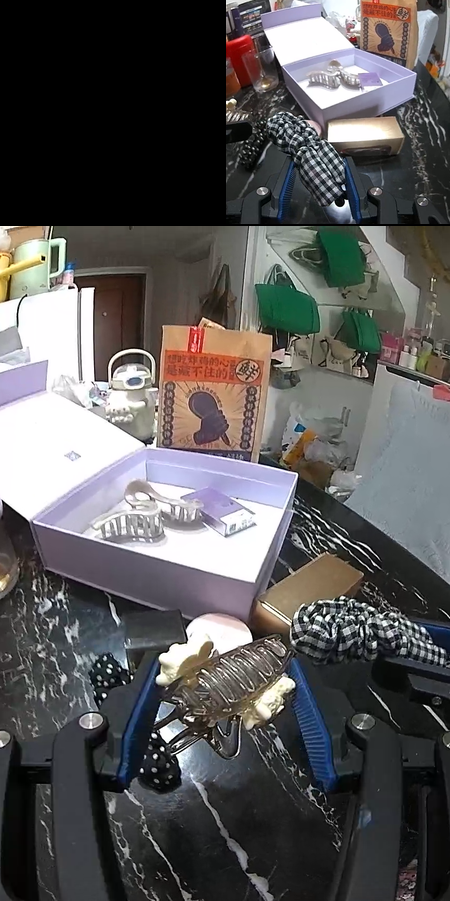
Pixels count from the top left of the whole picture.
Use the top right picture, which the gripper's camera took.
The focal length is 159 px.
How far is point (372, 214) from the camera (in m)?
0.07
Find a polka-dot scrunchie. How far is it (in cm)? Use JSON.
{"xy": [253, 144], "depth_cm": 23.4}
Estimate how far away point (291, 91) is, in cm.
37.6
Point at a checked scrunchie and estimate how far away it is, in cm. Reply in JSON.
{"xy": [312, 149], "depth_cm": 11.2}
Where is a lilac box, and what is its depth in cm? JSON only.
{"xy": [348, 103], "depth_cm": 23.0}
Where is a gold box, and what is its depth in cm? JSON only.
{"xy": [365, 132], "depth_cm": 19.8}
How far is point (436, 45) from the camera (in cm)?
166.7
